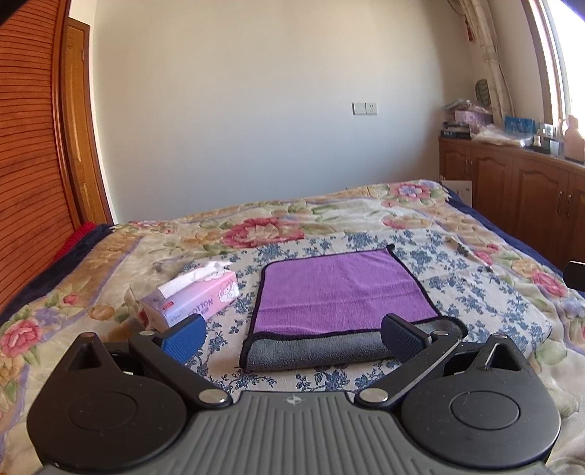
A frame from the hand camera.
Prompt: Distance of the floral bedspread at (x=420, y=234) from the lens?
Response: About 682 mm

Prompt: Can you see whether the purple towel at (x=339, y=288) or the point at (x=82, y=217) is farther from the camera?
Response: The point at (x=82, y=217)

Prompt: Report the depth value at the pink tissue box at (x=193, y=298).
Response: About 406 mm

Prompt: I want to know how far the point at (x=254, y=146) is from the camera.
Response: About 1711 mm

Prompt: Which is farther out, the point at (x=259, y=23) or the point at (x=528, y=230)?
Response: The point at (x=259, y=23)

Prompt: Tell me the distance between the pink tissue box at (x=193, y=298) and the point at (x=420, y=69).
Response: About 2105 mm

